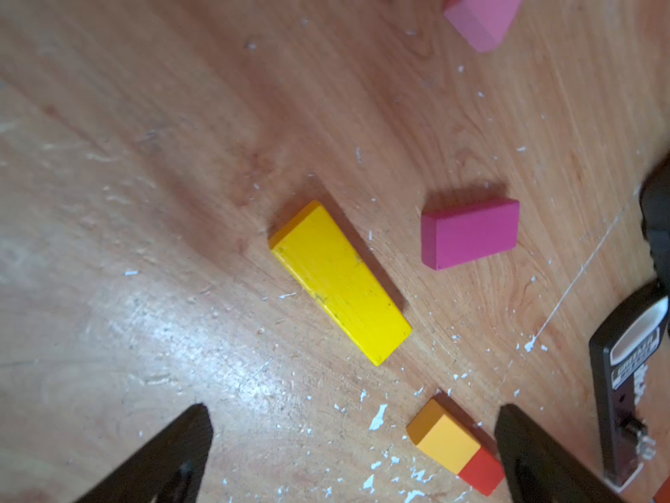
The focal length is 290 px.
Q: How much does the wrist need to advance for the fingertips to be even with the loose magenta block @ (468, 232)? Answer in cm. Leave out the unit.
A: 9.0
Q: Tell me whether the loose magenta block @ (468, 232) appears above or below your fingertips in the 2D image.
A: above
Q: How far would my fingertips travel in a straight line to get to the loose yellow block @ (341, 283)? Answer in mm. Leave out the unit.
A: 61
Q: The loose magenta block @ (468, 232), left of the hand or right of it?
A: right
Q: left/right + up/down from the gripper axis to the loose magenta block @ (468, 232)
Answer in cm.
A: right: 6.6 / up: 2.3
